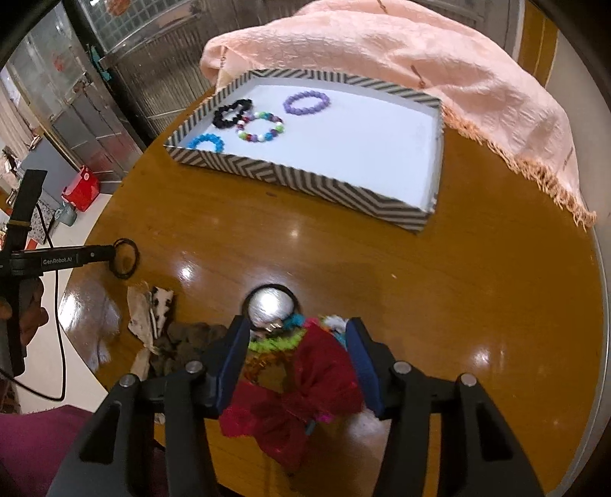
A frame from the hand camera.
How far off is point (251, 450) from whoever took this picture?
[A] 13.7 cm
[B] 7.4 cm
A
what depth is point (385, 334) at
[A] 30.4 cm
[B] 16.4 cm
B
When you look at this photo, can you tell me which of the two, point (188, 370) or point (412, 253), is positioned farther away from the camera that took it?
[A] point (412, 253)
[B] point (188, 370)
A
Point (382, 246) or point (418, 94), which one's closer?
[A] point (418, 94)
[B] point (382, 246)
B
